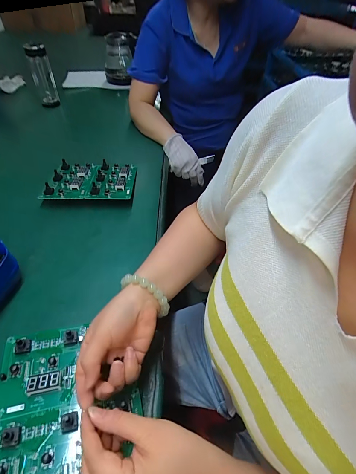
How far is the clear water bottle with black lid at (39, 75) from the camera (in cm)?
94.8
